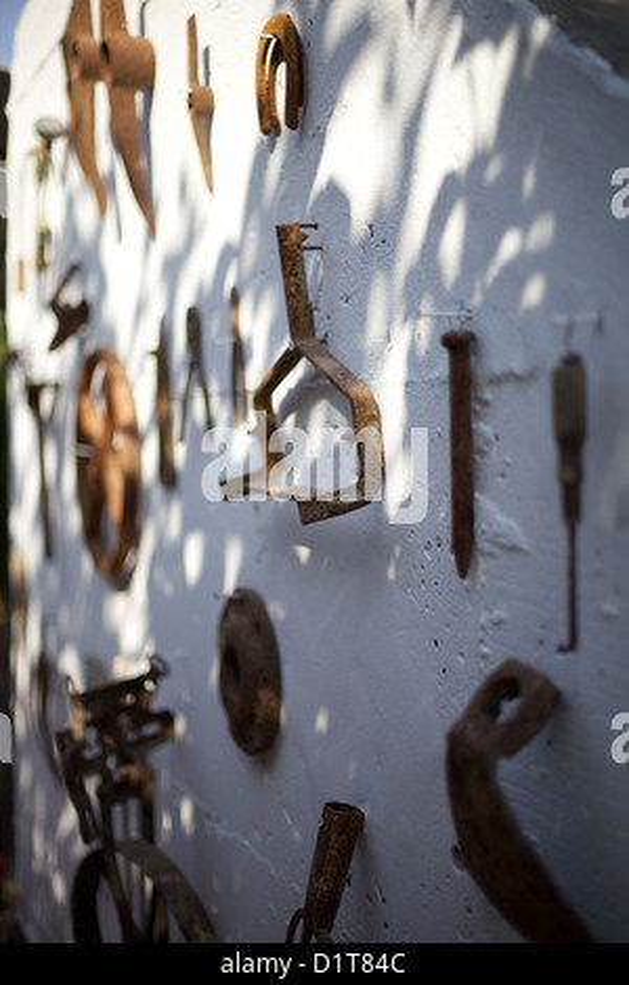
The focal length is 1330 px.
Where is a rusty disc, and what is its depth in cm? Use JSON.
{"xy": [107, 464], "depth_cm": 166.5}
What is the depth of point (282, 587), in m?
1.259
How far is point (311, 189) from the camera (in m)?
1.184
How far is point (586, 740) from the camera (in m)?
0.926
